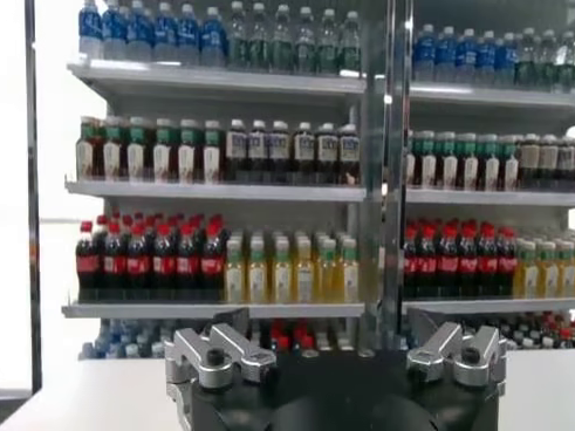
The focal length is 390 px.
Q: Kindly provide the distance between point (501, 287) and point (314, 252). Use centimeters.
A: Approx. 64.7 cm
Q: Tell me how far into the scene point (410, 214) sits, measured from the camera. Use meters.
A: Approx. 1.521 m
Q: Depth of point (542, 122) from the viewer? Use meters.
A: Approx. 1.568 m
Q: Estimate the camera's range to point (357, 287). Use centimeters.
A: Approx. 119.8 cm
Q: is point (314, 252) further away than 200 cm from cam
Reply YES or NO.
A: NO
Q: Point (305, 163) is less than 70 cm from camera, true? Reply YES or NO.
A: NO
